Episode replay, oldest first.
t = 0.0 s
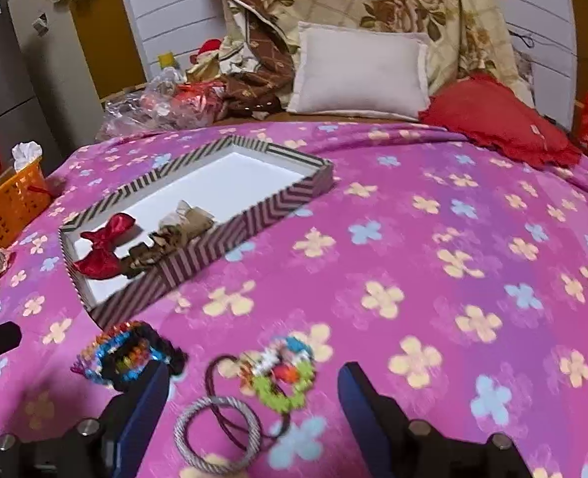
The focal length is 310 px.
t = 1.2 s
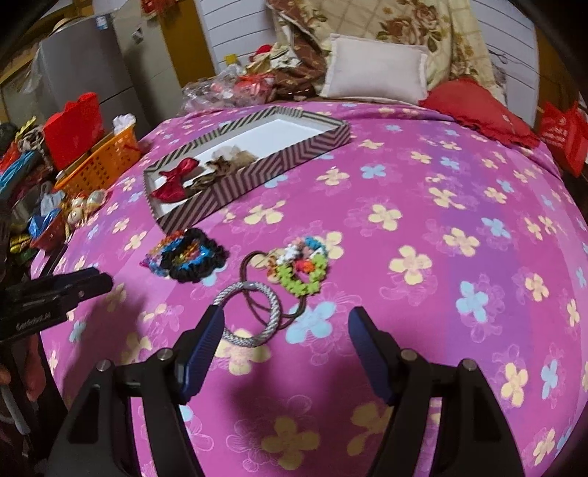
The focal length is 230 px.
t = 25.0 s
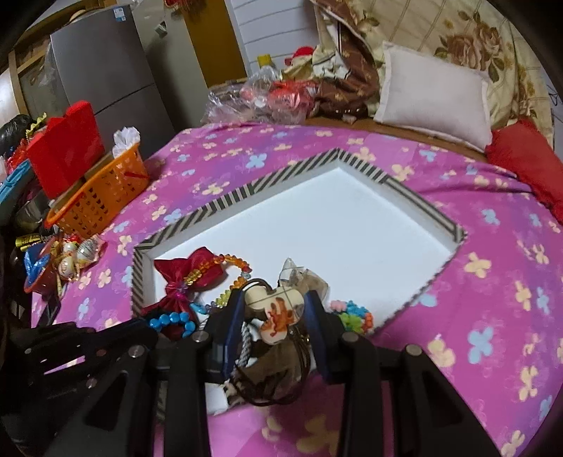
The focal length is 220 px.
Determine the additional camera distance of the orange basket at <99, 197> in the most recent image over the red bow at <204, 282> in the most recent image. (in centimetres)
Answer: The range offset of the orange basket at <99, 197> in the most recent image beyond the red bow at <204, 282> in the most recent image is 16.0 centimeters.
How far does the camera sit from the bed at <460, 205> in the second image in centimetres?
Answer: The depth of the bed at <460, 205> in the second image is 20.9 centimeters.
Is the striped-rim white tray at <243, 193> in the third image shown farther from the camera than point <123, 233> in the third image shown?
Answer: No.
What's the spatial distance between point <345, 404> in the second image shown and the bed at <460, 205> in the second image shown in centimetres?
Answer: The distance from point <345, 404> in the second image shown to the bed at <460, 205> in the second image shown is 25.2 centimeters.
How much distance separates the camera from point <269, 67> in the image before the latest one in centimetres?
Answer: Relative to the camera, point <269, 67> in the image before the latest one sits at a depth of 77.1 centimeters.
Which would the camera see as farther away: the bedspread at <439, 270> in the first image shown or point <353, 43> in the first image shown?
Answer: From the camera's viewpoint, the farther of the bedspread at <439, 270> in the first image shown and point <353, 43> in the first image shown is point <353, 43> in the first image shown.
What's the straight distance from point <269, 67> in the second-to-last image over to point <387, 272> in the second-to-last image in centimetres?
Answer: The estimated distance from point <387, 272> in the second-to-last image to point <269, 67> in the second-to-last image is 106.0 centimeters.
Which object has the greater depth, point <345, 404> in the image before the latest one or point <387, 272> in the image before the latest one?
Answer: Of point <345, 404> in the image before the latest one and point <387, 272> in the image before the latest one, the more remote from the camera is point <387, 272> in the image before the latest one.
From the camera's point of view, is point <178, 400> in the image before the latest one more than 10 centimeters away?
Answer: No.
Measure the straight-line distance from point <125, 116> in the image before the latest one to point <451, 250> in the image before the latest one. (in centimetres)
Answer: Between point <125, 116> in the image before the latest one and point <451, 250> in the image before the latest one, the distance is 84.3 centimeters.
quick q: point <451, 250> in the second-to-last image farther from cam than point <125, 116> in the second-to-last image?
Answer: No.
